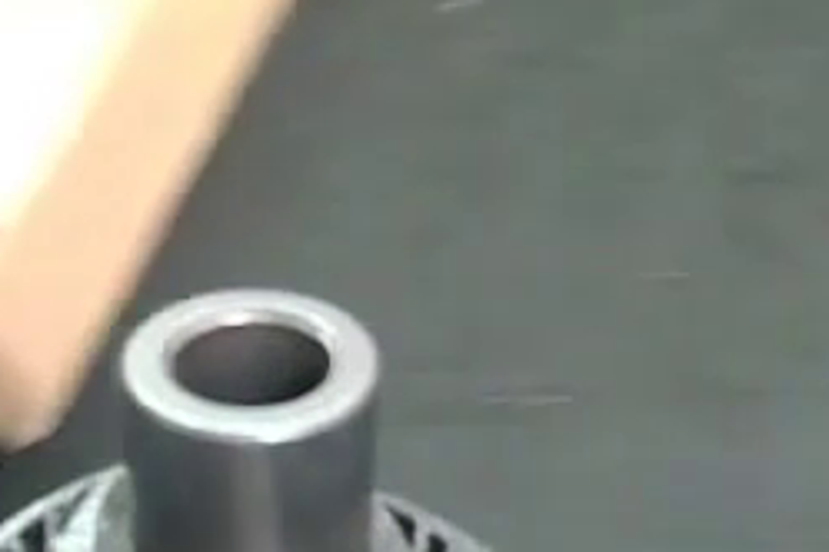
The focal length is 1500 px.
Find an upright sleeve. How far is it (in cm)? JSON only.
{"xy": [248, 467], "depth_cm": 10.9}
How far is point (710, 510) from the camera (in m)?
0.216
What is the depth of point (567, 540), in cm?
21.7
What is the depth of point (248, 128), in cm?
27.7
